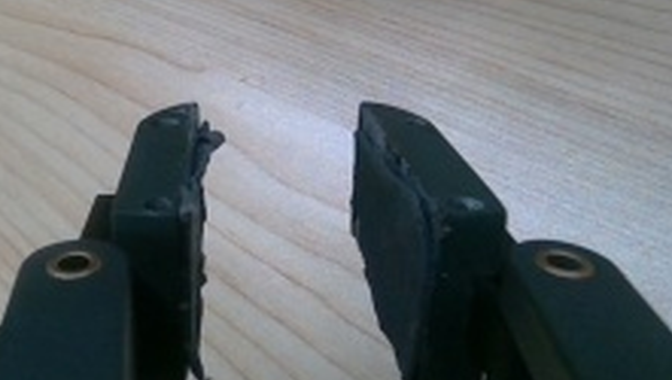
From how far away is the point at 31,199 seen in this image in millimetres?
188

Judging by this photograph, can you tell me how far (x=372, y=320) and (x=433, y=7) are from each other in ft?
0.260

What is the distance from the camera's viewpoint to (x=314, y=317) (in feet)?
0.503

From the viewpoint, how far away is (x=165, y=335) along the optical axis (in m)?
0.077

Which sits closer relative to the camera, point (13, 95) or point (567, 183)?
point (567, 183)

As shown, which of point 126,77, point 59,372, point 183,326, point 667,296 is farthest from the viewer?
point 126,77

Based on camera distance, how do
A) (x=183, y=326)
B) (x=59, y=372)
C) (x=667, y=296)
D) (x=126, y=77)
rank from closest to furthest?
(x=59, y=372), (x=183, y=326), (x=667, y=296), (x=126, y=77)

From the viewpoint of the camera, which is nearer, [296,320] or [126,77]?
[296,320]

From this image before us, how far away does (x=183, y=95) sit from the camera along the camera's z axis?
0.184 metres

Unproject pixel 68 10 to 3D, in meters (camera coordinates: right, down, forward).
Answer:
(-0.091, -0.061, 0.209)

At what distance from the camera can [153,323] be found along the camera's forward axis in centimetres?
7.6

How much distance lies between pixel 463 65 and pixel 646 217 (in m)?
0.050

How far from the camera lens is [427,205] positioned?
7.7 centimetres

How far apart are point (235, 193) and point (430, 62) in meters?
0.058

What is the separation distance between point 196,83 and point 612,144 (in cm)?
10.5

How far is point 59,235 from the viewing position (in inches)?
7.10

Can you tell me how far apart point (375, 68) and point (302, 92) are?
2.0 cm

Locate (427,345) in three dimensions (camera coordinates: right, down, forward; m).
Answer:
(0.010, 0.018, 0.081)

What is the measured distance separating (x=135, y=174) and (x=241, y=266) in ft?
0.279

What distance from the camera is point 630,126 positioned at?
14.8cm

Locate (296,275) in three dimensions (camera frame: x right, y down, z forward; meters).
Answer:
(-0.010, 0.020, 0.158)

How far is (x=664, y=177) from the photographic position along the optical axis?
0.471 feet

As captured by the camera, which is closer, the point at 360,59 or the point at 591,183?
the point at 591,183
